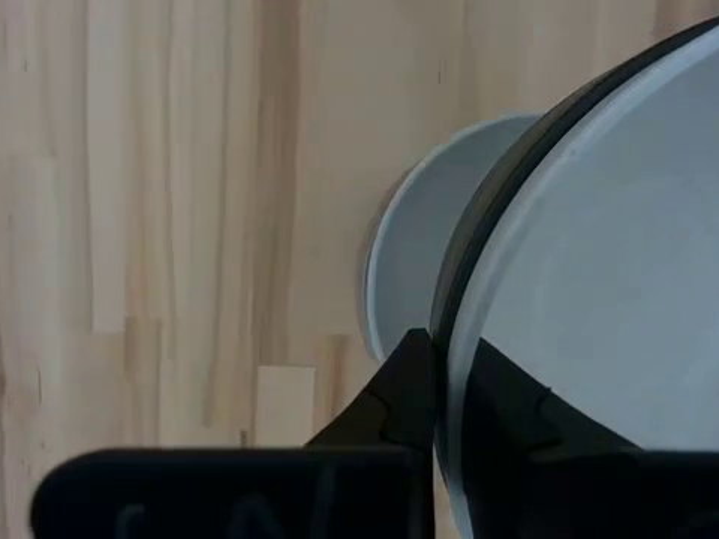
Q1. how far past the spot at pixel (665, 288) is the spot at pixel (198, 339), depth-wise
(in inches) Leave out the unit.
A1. 9.6

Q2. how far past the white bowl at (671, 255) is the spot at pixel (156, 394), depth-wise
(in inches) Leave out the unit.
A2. 10.0

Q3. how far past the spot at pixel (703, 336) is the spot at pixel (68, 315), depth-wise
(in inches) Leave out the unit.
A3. 9.5

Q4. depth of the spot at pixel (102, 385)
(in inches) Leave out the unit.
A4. 14.6

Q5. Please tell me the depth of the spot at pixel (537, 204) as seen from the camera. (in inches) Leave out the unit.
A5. 3.1

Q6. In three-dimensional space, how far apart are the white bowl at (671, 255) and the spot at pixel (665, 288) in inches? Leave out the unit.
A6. 0.4

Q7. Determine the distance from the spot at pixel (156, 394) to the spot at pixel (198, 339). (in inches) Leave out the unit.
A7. 2.1

